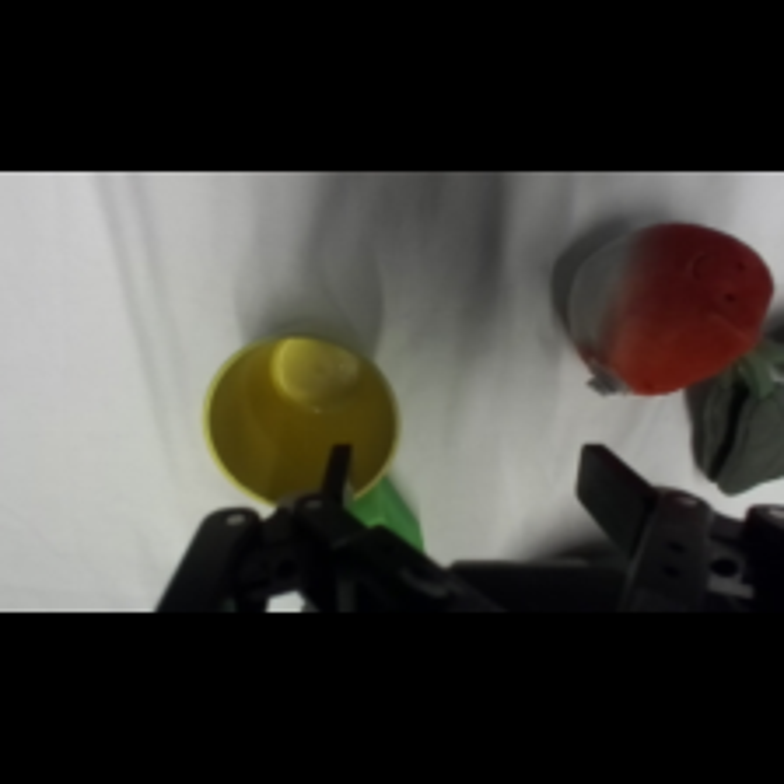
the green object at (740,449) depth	23.6cm
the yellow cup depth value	23.2cm
